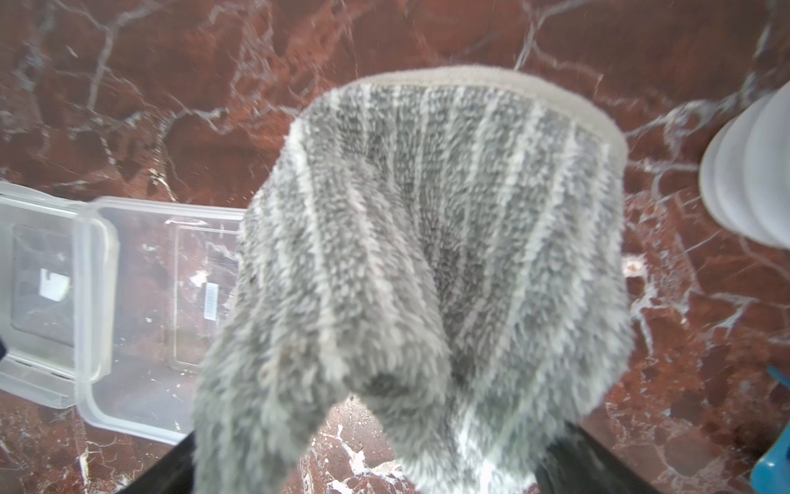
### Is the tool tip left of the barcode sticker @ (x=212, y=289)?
no

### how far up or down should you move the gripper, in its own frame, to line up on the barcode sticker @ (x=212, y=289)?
It's 7.2 centimeters down.

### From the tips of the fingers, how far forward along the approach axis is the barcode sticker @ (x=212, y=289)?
I'd say 17.1 centimeters.

